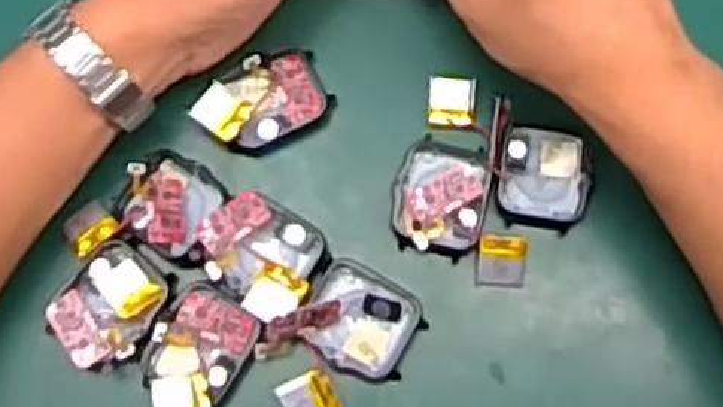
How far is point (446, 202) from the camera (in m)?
0.438
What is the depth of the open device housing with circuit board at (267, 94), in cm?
45.6
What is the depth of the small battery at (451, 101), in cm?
46.1
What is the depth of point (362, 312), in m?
0.426
